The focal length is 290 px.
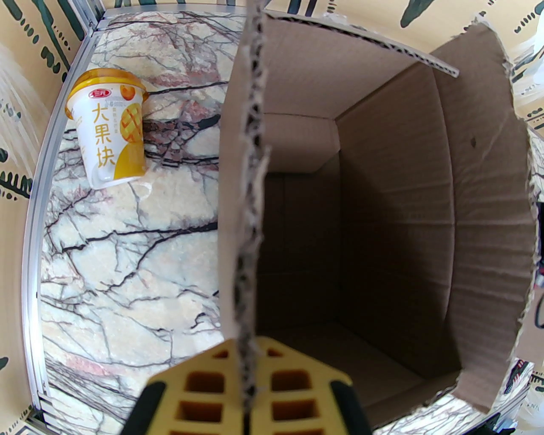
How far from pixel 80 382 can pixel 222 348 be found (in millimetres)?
330

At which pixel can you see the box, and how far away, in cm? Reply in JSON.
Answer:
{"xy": [383, 170], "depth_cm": 21.3}

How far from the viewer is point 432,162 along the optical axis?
0.16m

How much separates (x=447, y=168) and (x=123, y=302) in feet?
1.07

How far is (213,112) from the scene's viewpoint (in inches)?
12.48

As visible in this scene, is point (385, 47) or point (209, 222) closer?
point (385, 47)

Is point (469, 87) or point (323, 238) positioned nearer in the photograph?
point (469, 87)

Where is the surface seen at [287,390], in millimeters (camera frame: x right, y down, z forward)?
(12, 55, 71)

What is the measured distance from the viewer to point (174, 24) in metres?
0.33

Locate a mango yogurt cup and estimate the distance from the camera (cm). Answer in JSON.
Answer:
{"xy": [108, 127], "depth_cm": 23.5}

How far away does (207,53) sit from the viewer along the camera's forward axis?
1.078 ft

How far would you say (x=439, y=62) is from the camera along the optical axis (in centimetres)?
12.4

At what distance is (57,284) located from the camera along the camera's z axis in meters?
0.28

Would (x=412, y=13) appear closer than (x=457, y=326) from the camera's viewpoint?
No

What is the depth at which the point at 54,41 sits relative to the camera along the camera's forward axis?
293 mm

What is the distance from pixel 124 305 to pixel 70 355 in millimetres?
118

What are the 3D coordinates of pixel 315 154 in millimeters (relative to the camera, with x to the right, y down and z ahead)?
(68, -54, 273)

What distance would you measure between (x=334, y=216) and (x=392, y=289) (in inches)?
4.22

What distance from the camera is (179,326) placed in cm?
28.3
